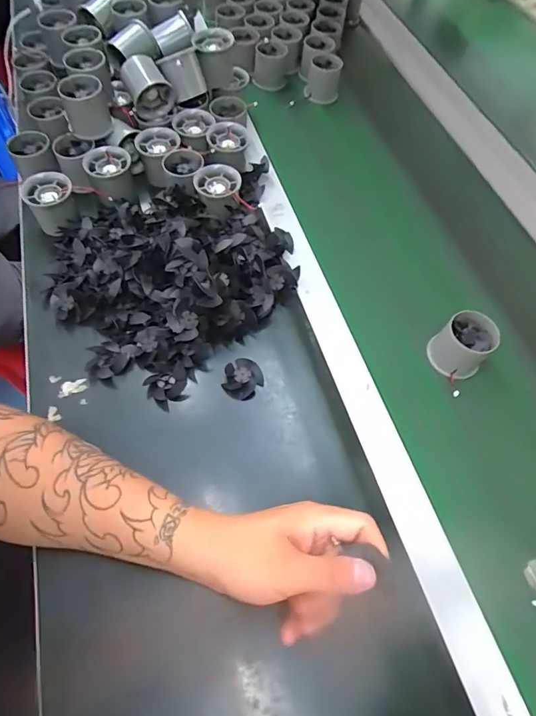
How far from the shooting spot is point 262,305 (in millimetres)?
465

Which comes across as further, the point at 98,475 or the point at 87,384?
the point at 87,384

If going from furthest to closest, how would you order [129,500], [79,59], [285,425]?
[79,59], [285,425], [129,500]

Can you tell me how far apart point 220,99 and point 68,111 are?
0.665 ft

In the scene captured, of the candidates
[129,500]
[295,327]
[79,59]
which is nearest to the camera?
[129,500]

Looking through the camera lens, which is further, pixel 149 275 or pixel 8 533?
pixel 149 275

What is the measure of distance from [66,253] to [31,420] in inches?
8.72

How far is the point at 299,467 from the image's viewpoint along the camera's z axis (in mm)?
413

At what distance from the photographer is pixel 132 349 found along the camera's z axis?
45.0 cm

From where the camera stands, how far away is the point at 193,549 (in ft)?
1.002

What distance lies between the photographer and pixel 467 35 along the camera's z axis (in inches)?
42.91

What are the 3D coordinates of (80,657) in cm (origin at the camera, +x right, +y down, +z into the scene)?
(-14.6, 23.3, 34.4)

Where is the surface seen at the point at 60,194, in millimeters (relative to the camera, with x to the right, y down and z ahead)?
(-248, -195, 509)

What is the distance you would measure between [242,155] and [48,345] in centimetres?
33.5

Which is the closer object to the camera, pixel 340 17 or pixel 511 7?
pixel 340 17

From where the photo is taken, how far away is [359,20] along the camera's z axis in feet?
2.634

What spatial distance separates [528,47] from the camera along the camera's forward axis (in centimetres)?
102.0

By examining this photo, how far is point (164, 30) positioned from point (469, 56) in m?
0.922

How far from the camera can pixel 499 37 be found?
1033 millimetres

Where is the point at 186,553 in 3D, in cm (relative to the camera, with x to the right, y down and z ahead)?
(-5.7, 13.6, 30.7)

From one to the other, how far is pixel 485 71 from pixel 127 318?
4.000 feet

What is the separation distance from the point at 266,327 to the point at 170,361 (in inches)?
4.49

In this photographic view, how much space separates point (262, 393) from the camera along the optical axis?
17.52 inches
